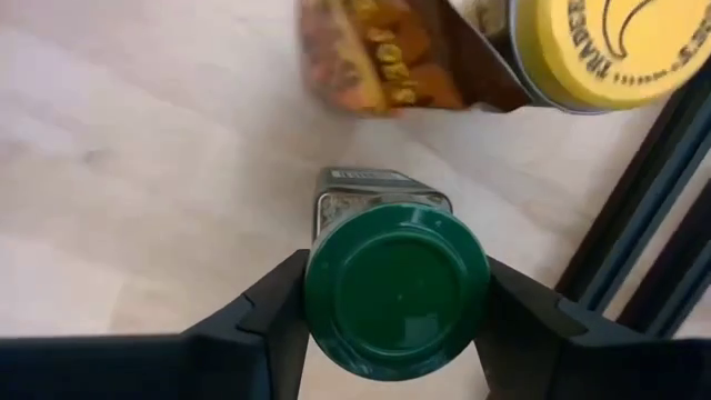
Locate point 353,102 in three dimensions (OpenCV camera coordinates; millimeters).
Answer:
(-2, -29, 107)

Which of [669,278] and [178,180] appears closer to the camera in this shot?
[178,180]

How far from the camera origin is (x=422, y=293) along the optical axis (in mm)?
82

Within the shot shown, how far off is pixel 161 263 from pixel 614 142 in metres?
0.263

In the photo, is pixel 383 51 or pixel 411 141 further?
pixel 411 141

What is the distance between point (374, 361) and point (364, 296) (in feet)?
0.053

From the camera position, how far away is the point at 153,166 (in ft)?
0.591

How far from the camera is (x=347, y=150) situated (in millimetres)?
190

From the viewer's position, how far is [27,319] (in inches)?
7.44

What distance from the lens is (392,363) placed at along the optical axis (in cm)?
8.3

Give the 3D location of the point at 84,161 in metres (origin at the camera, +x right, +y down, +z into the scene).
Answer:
(-0.135, -0.020, 0.176)

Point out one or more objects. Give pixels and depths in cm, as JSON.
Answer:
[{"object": "yellow-lidded jar", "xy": [606, 50], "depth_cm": 8.1}, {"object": "green-lidded jar", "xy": [397, 286], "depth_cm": 8.1}, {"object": "brown-orange packet", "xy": [372, 50], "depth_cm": 9.1}]

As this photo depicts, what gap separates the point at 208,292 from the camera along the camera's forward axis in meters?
0.197

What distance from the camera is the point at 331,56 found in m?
0.106

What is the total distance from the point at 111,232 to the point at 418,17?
0.185 meters

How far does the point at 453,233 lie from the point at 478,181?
0.130 metres

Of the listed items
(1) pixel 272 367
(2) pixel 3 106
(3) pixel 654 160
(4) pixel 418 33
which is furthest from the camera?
(3) pixel 654 160

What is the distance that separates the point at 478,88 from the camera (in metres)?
0.081
